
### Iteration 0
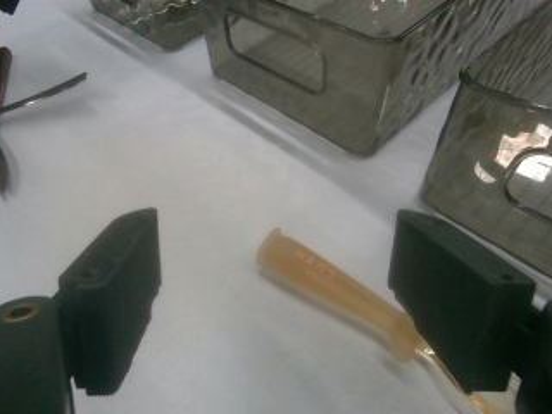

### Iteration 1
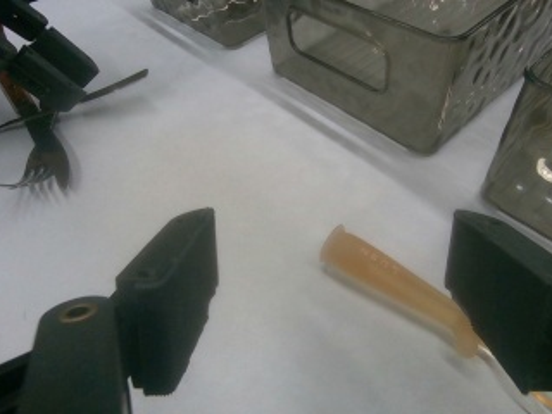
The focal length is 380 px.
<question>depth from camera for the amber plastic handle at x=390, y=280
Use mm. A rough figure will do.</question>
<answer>Around 168 millimeters</answer>
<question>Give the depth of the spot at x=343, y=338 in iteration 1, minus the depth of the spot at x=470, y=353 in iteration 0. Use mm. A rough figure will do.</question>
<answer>91 millimeters</answer>
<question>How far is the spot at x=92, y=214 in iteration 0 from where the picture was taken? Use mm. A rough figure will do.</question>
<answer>Around 215 millimeters</answer>
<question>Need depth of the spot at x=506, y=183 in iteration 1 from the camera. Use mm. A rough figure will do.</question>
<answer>Around 180 millimeters</answer>
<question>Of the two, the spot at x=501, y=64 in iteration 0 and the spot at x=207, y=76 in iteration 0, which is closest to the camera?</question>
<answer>The spot at x=501, y=64 in iteration 0</answer>
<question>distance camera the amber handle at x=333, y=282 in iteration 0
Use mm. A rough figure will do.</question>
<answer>Around 173 millimeters</answer>
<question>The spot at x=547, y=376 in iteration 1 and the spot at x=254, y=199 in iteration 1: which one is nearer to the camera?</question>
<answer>The spot at x=547, y=376 in iteration 1</answer>
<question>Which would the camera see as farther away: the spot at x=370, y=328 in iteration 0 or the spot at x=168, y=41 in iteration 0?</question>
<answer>The spot at x=168, y=41 in iteration 0</answer>
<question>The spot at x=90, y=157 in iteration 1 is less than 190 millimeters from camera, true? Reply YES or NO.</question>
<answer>NO</answer>
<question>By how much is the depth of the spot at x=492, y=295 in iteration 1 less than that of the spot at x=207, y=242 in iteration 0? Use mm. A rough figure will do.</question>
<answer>123 millimeters</answer>
